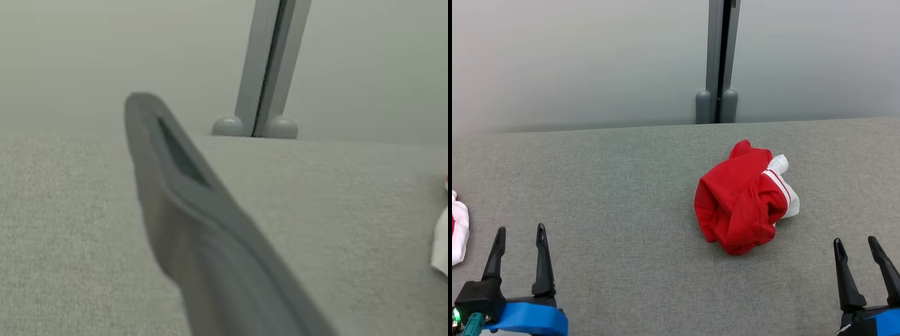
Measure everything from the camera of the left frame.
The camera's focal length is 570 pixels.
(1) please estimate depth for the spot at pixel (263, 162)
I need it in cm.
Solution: I'd say 46.1cm.
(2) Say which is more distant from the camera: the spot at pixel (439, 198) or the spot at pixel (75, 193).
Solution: The spot at pixel (439, 198) is deeper.
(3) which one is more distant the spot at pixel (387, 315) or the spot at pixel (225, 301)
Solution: The spot at pixel (387, 315) is deeper.
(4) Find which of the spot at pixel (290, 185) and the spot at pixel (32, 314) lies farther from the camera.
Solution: That would be the spot at pixel (290, 185).
